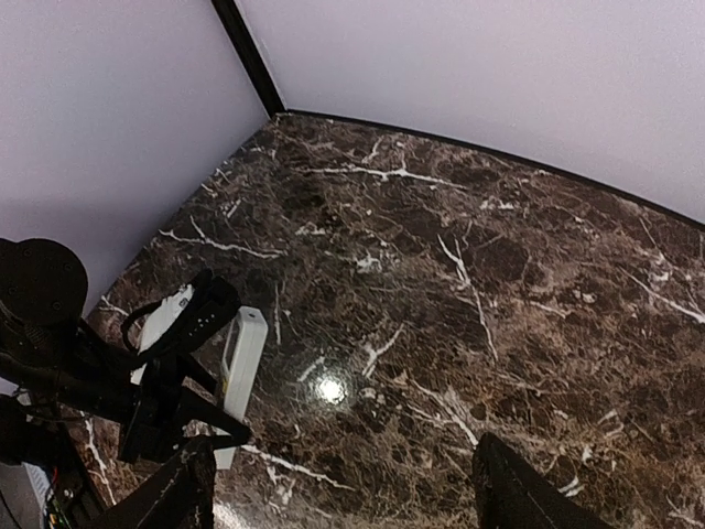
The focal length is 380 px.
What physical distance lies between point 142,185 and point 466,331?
0.599m

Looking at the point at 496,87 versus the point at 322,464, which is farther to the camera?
the point at 496,87

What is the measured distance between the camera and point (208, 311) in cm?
23.7

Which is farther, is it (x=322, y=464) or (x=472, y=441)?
(x=322, y=464)

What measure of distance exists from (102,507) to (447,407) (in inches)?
17.63

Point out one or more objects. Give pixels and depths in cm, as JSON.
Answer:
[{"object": "remote control", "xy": [245, 351], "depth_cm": 27.7}]

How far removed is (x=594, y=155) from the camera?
0.419 m

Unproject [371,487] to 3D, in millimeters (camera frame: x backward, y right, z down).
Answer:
(-309, 28, 206)

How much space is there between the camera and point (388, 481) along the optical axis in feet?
1.012

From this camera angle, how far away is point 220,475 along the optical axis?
0.351 m

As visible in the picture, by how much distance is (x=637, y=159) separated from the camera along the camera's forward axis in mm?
373

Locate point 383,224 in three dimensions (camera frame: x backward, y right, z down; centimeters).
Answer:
(-48.6, 5.4, -5.3)

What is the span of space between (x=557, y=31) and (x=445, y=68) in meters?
0.179

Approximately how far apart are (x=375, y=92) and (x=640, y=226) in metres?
0.461

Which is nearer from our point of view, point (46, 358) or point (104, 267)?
point (46, 358)

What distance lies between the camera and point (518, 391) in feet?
1.051

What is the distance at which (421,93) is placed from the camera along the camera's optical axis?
1.765 feet

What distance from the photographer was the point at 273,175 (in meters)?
0.619
